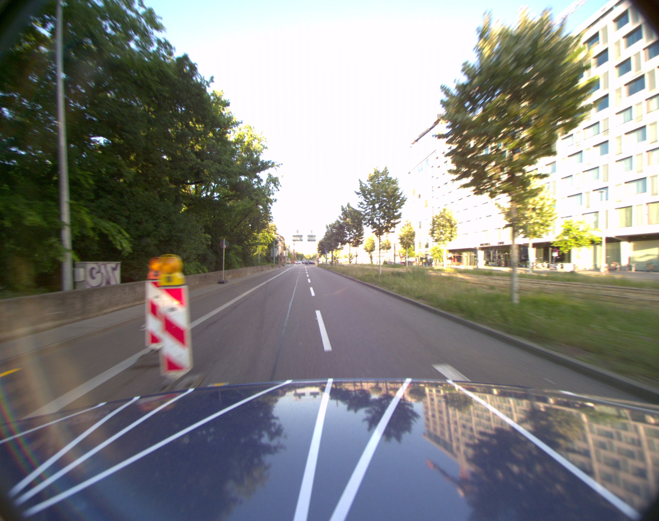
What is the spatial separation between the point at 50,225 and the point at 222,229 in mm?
14061

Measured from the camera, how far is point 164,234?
32.0 ft

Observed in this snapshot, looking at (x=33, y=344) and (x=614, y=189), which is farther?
(x=614, y=189)

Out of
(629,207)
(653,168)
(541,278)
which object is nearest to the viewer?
(541,278)

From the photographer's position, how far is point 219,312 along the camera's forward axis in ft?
25.4

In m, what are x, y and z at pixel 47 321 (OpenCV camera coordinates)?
(-6.25, 1.28, 5.10)

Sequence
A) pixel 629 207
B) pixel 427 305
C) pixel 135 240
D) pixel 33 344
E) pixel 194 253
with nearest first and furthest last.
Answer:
pixel 33 344, pixel 427 305, pixel 135 240, pixel 194 253, pixel 629 207

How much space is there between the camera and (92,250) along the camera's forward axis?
7.71m

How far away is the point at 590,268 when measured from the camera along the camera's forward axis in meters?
31.5

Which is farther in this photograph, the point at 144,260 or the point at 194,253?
the point at 194,253

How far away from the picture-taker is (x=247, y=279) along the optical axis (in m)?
19.6

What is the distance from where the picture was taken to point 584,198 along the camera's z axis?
100 feet

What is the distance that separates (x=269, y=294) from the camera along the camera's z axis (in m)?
11.3

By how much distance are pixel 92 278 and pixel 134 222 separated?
2.51 meters

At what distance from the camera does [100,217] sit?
25.9 feet

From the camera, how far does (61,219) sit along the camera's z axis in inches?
239

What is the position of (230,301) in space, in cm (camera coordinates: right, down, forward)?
(-421, 161, 976)

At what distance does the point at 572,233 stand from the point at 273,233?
153 ft

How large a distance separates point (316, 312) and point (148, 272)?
7897 millimetres

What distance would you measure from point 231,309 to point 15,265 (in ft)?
17.6

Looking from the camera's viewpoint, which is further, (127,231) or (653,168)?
(653,168)

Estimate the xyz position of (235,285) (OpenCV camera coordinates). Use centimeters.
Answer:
(-646, 151, 1572)

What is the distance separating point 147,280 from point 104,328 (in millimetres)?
4203
